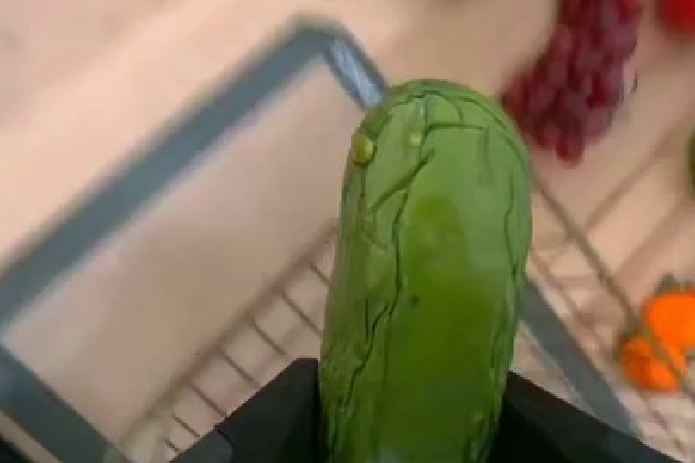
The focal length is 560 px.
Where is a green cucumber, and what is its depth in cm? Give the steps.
Position in the image: (424, 296)
Edge pixels: (326, 327), (514, 353)
Apparent size = sqrt((514 - 326)^2 + (353 - 327)^2) = 190 px
Actual size: about 2.8 cm
Distance from the camera = focal length * actual size / apparent size = 560 * 2.8 / 190 = 8.3 cm
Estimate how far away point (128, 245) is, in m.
0.31
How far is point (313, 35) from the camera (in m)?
0.34
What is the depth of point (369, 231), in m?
0.08
